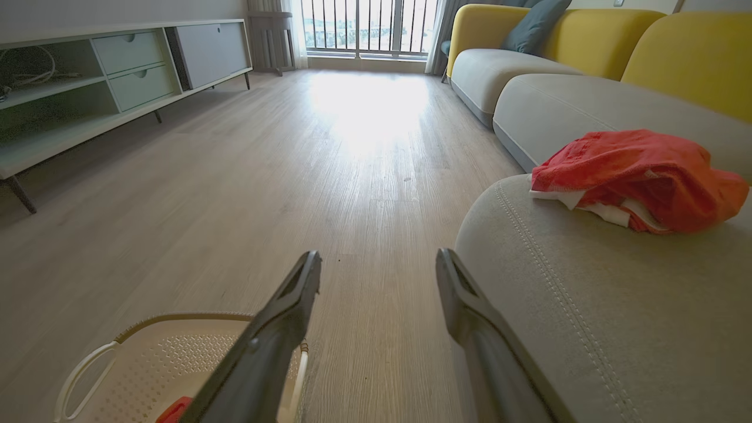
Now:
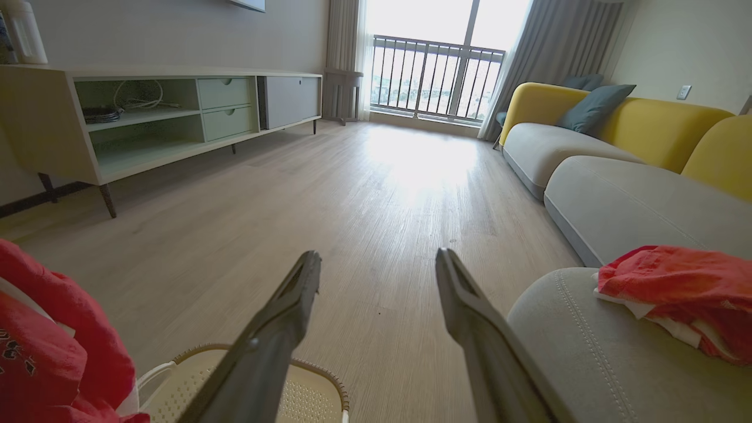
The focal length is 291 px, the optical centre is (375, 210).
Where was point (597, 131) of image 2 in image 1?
[540, 49]
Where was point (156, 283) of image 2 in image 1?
[93, 272]
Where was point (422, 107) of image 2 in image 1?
[362, 45]
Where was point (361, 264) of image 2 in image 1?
[315, 215]
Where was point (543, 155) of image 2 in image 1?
[489, 79]
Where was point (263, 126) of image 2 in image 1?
[185, 86]
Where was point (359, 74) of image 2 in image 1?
[288, 14]
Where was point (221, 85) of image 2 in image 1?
[124, 43]
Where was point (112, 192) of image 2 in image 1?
[24, 186]
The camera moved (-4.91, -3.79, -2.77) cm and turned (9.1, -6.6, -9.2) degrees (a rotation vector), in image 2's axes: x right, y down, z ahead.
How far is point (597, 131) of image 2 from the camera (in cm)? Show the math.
Same point in image 1: (540, 49)
Lens distortion: small
Without the rotation = (540, 49) rotated by (-9.1, 6.6, 9.2) degrees = (595, 125)
Parallax in y = 125 - 131 = -6 px, too small to triangulate
Depth ~ 208.8 cm
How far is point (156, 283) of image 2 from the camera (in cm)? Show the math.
Same point in image 1: (93, 272)
Lens distortion: too large to triangulate
Depth ~ 82.0 cm
